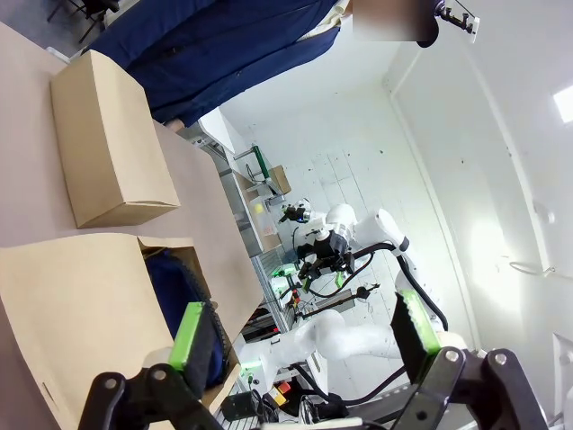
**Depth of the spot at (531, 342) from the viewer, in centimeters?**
Its depth is about 223.2 centimeters.

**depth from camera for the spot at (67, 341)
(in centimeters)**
Looks like 19.8 centimeters.

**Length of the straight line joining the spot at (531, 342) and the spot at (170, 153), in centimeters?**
Somewhere around 321.2 centimeters.

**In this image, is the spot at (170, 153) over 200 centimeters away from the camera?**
no

